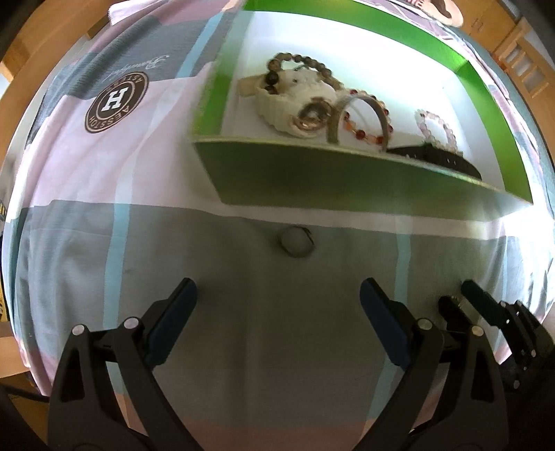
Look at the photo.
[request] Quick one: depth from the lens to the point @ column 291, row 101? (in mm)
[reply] I'd say 112 millimeters.
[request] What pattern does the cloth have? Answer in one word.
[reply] Striped
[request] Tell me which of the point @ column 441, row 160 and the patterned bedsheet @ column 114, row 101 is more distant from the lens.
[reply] The patterned bedsheet.
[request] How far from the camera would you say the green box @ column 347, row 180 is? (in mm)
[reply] About 89 millimeters.
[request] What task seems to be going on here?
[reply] The gripper seems to be picking up a small ring from the cloth or putting it down, perhaps to sort jewellery into the box.
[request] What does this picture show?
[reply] A small ring lies on a striped cloth between black gripper fingers, in front of an open green box with a white inside that holds beaded bracelets and other items.
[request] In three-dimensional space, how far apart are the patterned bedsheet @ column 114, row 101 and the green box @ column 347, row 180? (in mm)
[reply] About 225 millimeters apart.
